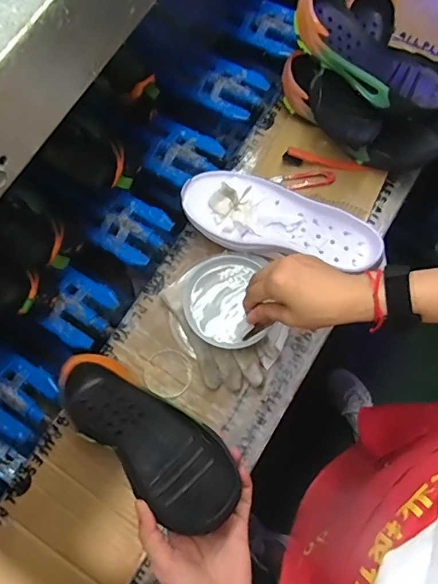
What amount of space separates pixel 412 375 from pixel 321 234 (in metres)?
0.95

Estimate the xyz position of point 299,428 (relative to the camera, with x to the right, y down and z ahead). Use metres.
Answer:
(0.215, 0.365, 1.232)

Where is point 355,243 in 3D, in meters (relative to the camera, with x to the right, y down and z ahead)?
(0.170, -0.061, 0.574)

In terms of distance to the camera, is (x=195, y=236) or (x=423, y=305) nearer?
(x=423, y=305)

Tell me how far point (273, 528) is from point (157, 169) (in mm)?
970

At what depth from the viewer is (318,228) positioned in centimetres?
57.9

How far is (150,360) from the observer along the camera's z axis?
587 mm

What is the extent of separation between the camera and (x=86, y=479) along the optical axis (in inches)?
21.95

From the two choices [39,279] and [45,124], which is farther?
[39,279]

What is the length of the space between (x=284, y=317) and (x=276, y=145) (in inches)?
11.66

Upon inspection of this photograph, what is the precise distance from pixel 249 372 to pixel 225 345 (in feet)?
0.17

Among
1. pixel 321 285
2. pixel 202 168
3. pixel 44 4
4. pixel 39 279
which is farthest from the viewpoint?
pixel 202 168

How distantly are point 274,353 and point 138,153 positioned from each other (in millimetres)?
373

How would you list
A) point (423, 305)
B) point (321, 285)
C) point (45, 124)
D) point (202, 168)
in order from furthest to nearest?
point (202, 168) → point (321, 285) → point (423, 305) → point (45, 124)

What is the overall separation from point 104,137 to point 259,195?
24.1cm

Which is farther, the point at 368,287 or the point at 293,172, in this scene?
the point at 293,172

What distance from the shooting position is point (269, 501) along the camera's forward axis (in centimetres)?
121.3

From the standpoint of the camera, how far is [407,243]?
1.25 m

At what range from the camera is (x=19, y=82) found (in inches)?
11.11

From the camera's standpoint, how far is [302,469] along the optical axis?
1221 millimetres

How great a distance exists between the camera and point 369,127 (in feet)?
1.97

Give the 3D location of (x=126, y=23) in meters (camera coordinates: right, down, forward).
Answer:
(-0.070, -0.204, 0.347)

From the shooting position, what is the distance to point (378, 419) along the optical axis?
0.66m
